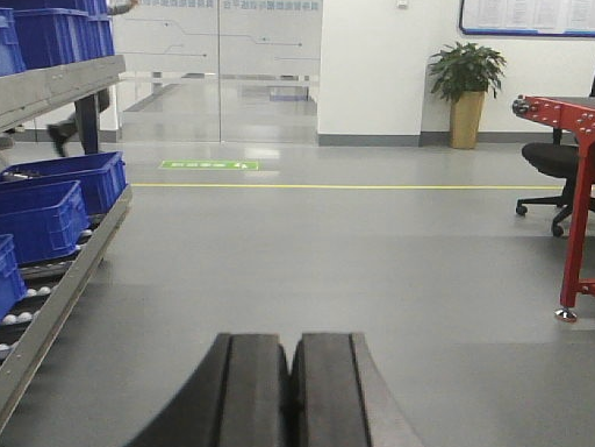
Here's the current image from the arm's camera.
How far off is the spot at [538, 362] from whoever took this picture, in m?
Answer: It's 1.908 m away.
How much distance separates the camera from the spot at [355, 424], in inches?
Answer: 3.5 in from the camera.
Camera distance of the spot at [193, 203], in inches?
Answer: Estimated at 136.7 in.
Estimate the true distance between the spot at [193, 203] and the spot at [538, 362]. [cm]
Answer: That's roughly 218.6 cm.
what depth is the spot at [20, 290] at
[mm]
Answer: It's 1458 mm away.
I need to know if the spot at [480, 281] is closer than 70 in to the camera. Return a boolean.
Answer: false
